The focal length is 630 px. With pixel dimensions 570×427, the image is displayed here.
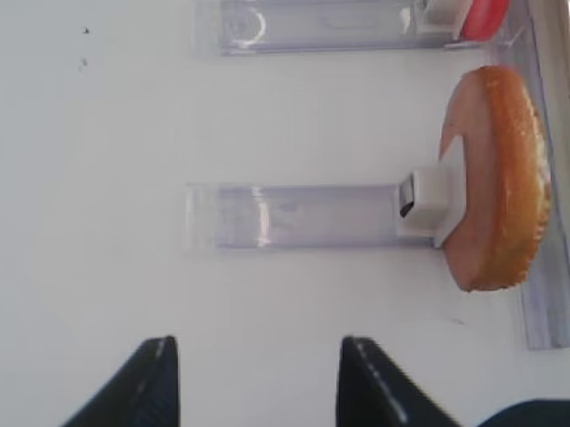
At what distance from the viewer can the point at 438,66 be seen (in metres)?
0.35

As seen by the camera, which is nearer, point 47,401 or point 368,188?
point 47,401

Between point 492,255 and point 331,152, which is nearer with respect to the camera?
point 492,255

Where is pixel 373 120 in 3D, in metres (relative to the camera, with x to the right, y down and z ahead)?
(0.047, -0.050, 0.345)

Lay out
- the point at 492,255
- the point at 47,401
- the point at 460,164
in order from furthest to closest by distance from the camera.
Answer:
the point at 47,401
the point at 460,164
the point at 492,255

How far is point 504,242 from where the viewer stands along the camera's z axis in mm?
237

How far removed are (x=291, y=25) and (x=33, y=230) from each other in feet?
0.60

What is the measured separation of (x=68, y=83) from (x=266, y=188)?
129mm

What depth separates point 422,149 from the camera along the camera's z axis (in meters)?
0.34

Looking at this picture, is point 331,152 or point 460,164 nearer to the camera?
point 460,164

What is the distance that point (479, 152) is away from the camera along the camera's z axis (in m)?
0.25

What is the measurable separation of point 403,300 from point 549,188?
0.10 meters

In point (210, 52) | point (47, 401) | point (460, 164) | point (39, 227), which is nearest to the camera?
point (460, 164)

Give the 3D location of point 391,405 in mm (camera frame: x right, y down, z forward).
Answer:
(15, 27, 91)

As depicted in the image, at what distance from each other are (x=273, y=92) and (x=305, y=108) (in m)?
0.02

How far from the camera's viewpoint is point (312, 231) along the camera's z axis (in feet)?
1.07

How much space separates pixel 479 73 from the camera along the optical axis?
261 mm

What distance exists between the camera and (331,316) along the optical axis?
31.3 centimetres

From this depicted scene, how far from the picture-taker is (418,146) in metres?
0.34

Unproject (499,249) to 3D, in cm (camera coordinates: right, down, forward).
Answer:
(7.9, 1.3, 24.0)

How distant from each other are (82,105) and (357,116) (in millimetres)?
152

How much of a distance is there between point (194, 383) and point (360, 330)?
84mm

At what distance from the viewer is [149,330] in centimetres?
31.2
